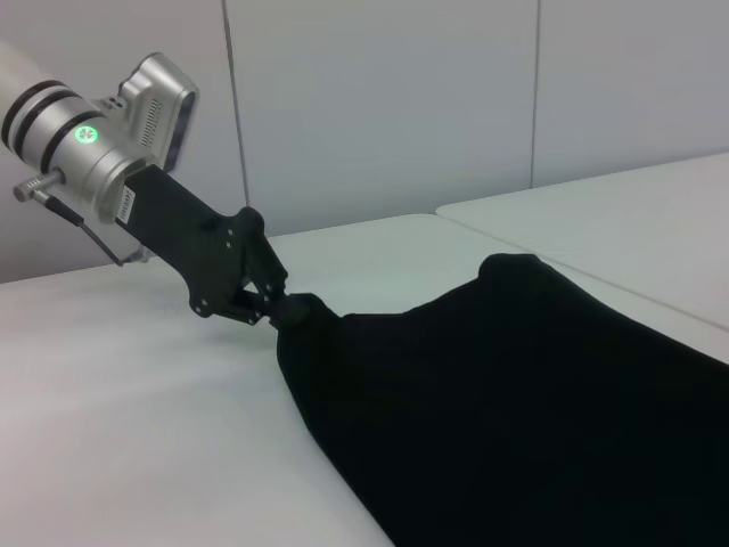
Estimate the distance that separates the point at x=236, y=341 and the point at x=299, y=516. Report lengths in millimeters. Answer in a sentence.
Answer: It's about 218 millimeters.
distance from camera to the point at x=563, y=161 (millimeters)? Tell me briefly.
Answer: Maybe 966 millimeters.
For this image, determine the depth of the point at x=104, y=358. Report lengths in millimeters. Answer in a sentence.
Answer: The point at x=104, y=358 sits about 512 millimeters away.
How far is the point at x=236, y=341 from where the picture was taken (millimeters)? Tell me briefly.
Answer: 529 millimeters from the camera.
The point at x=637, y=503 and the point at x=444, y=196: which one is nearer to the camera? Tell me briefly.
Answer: The point at x=637, y=503.
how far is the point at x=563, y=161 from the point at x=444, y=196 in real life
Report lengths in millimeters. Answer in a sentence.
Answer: The distance is about 188 millimeters.
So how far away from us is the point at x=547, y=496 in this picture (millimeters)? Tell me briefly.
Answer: 337 millimeters from the camera.
